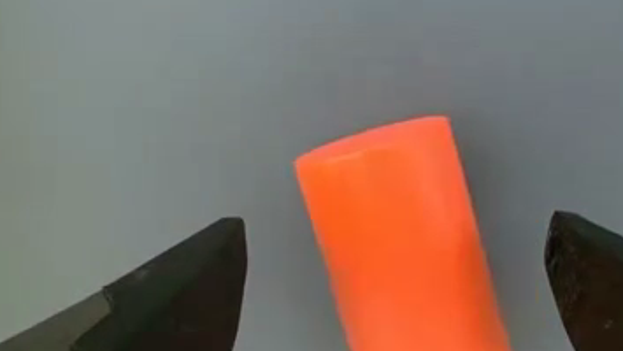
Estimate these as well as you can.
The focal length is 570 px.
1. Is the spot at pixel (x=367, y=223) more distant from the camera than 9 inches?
no
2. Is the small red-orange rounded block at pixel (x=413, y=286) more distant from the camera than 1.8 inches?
yes
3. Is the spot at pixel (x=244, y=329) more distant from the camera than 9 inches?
no
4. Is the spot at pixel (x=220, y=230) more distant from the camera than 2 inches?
yes
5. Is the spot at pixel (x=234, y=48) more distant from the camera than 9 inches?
no
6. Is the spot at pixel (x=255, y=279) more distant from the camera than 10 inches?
no
